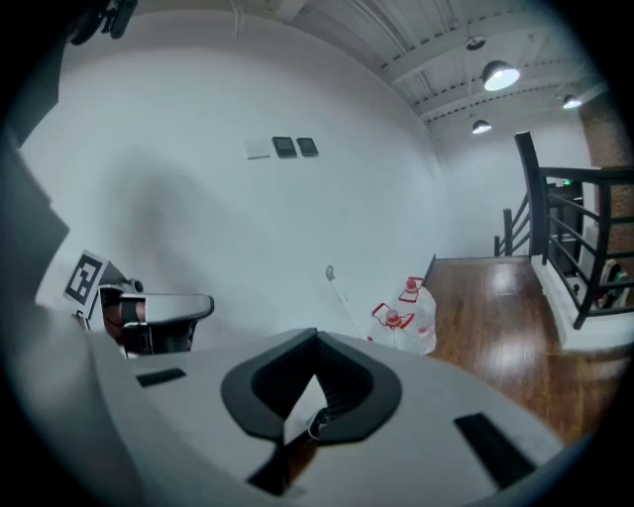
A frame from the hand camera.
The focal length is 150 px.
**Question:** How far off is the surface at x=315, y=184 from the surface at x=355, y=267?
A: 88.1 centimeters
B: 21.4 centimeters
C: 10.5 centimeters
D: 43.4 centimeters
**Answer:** D

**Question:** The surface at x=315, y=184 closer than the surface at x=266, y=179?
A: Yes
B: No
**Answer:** B

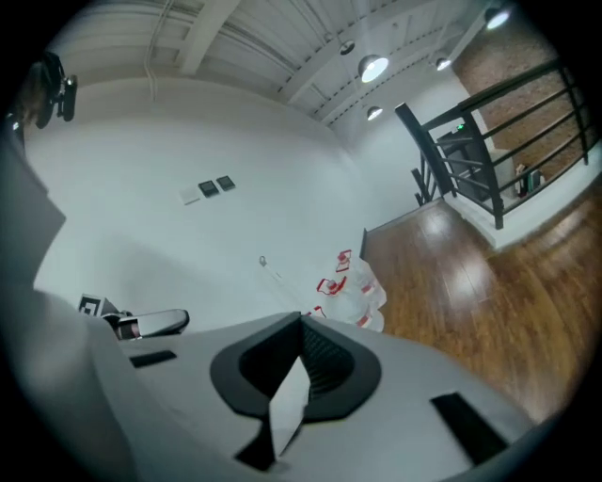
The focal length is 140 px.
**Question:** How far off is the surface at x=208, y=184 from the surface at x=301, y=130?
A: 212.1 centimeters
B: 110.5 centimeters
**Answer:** A

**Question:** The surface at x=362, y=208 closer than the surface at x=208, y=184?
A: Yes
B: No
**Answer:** B

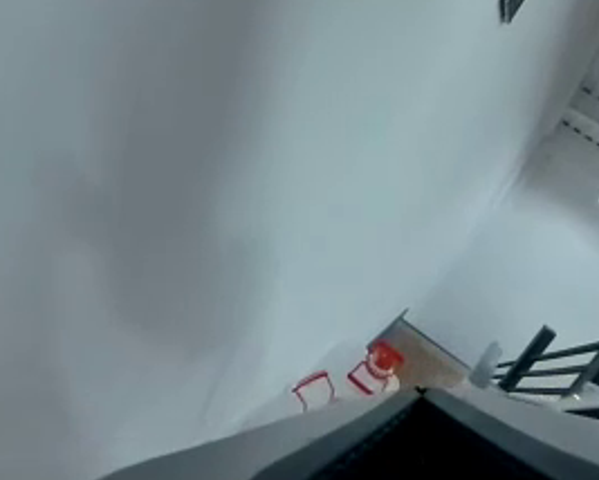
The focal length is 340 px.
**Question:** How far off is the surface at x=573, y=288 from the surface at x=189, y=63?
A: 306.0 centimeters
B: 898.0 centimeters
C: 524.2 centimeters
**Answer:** C

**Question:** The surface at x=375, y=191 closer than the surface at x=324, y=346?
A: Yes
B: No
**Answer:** A

